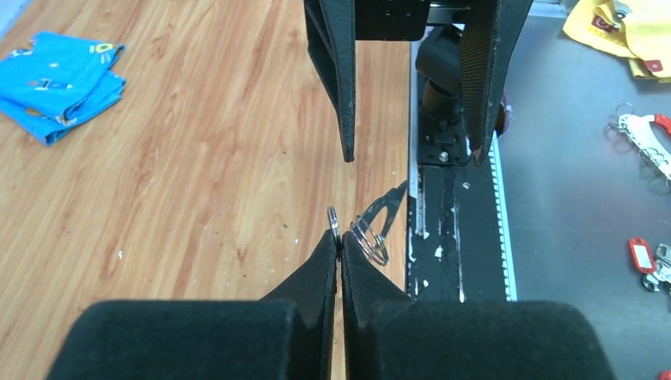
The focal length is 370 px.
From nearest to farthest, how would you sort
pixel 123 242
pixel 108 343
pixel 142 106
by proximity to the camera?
pixel 108 343, pixel 123 242, pixel 142 106

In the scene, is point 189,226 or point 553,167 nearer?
point 189,226

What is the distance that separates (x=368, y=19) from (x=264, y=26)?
53.9cm

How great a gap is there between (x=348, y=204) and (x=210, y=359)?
0.464 meters

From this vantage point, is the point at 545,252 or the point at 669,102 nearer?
the point at 545,252

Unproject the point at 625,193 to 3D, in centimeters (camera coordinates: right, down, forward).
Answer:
(40.0, 0.5, 50.1)

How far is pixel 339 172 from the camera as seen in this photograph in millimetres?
518

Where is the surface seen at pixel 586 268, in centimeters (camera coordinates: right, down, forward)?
(31.1, 9.7, 45.0)

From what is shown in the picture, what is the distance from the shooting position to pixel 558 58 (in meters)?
0.625

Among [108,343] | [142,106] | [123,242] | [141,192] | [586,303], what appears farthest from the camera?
[142,106]

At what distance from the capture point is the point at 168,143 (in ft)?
1.774

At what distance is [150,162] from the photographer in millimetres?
524

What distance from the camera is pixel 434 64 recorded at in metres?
0.451

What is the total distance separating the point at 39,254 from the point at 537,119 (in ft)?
2.332

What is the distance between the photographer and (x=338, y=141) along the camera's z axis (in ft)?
1.781

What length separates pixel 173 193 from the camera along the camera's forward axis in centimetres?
50.1

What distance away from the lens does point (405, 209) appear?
49.1 cm

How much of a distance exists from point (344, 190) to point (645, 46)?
1.878ft

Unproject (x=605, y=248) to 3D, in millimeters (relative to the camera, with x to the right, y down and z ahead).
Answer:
(344, 74, 464)

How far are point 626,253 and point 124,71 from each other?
782 mm

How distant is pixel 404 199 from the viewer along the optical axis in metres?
0.499

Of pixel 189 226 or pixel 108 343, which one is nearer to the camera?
pixel 108 343

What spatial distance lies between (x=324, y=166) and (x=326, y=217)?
78 mm
